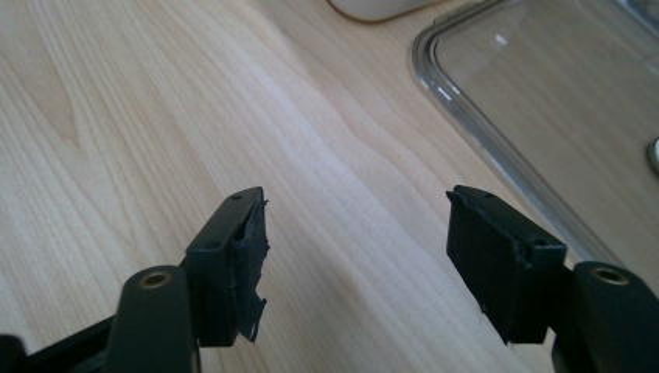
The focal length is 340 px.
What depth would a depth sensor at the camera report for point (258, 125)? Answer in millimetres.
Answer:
159
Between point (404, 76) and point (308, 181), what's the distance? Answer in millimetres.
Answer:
85
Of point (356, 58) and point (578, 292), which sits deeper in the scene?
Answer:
point (356, 58)
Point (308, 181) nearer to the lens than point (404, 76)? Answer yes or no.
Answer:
Yes
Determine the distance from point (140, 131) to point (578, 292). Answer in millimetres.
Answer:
160
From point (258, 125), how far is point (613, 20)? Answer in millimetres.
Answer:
273
